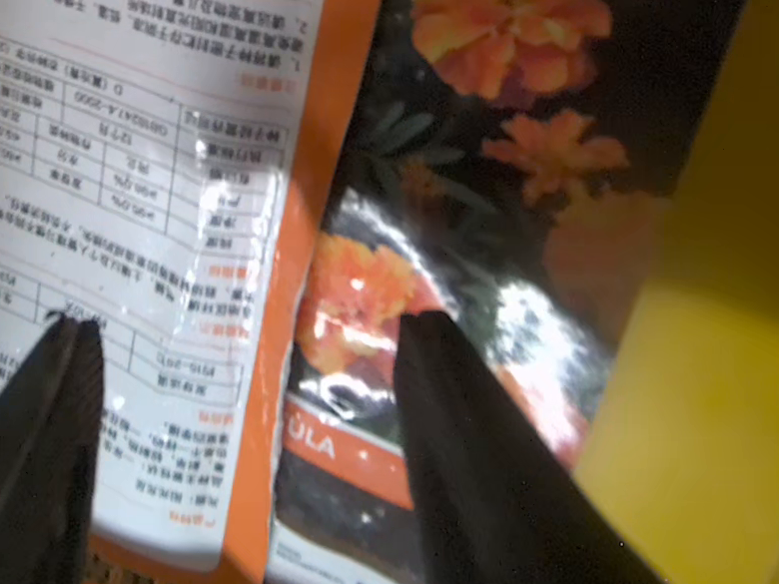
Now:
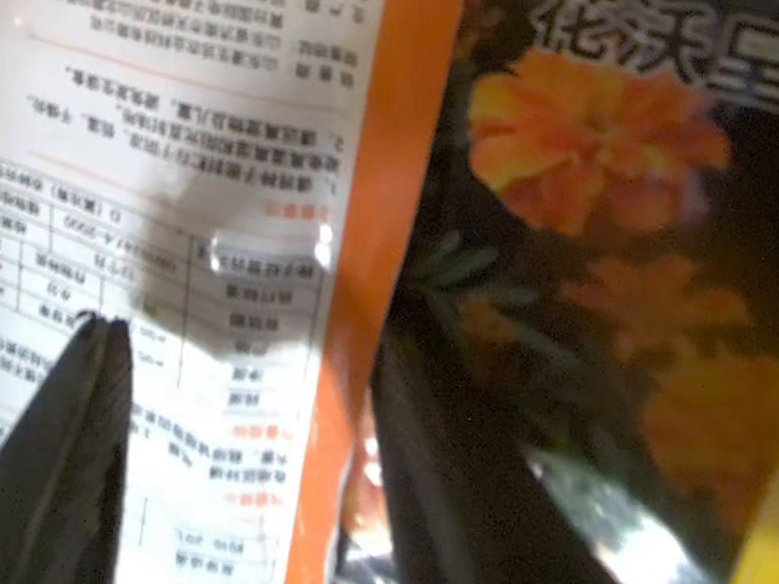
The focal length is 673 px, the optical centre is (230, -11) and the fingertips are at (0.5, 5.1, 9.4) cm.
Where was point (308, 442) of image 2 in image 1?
[270, 281]
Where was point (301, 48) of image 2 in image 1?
out of view
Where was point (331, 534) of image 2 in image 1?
[285, 352]
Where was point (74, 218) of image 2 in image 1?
[83, 93]
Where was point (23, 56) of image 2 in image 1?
out of view
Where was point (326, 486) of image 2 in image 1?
[283, 311]
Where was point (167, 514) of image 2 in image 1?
[152, 343]
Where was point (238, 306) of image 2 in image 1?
[216, 163]
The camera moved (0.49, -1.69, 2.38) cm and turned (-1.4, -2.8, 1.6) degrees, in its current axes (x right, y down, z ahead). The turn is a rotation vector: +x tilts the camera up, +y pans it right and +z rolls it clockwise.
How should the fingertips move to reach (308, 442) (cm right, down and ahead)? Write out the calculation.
Match in image 1: (270, 281)
Lens distortion: small
Without the rotation = (270, 281) rotated by (1.4, 2.8, -1.6) degrees = (310, 261)
Shift in y = 261 - 442 = -181 px
Pixels from centre = 261 - (-11) = 272 px
Depth = (focal length * move down - pixels from centre * move ahead) / shift = (673 * (-1.69) - 272 * 2.38) / (-181) = (-1137.37 - 647.36) / (-181) = -1784.73 / (-181) = 9.9 cm
Right of the camera: about 1.1 cm
Down from the camera: about 6.2 cm
From the fingertips = (right, down, depth) - fingertips = (1.1, 6.2, 9.9) - (0.5, 5.1, 9.4) = (0.6, 1.1, 0.5) cm
Would the fingertips close on that exact spot? maybe
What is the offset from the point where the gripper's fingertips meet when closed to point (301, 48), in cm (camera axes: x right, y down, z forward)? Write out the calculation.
Match in image 1: out of view, so can't triangulate
Depth: about 8.1 cm
Right of the camera = (x - centre x) * depth / focal length = (301 - 230) * 8.1 / 673 = 0.9 cm
Down from the camera = (y - centre y) * depth / focal length = (48 - (-11)) * 8.1 / 673 = 0.7 cm
From the fingertips = (right, down, depth) - fingertips = (0.9, 0.7, 8.1) - (0.5, 5.1, 9.4) = (0.4, -4.4, -1.3) cm
Would the fingertips close on that exact spot? no
